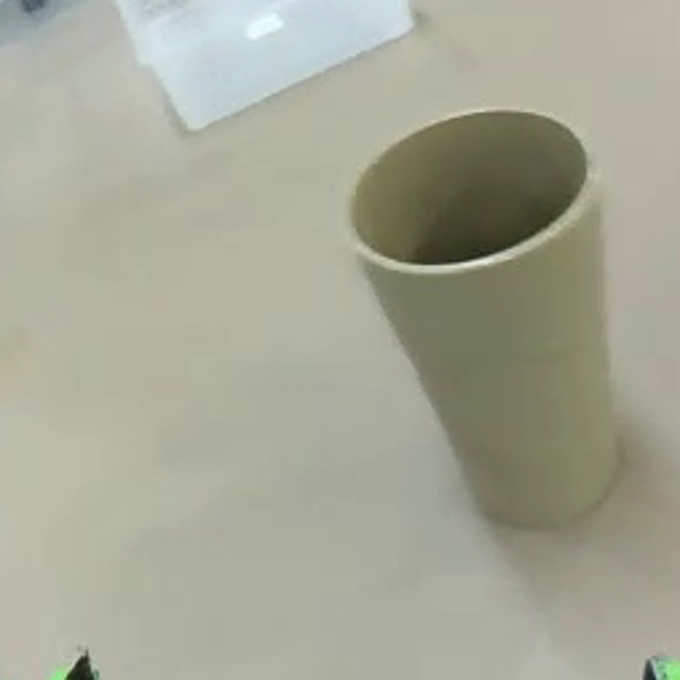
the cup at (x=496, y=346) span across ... 70mm
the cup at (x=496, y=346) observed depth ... 313mm
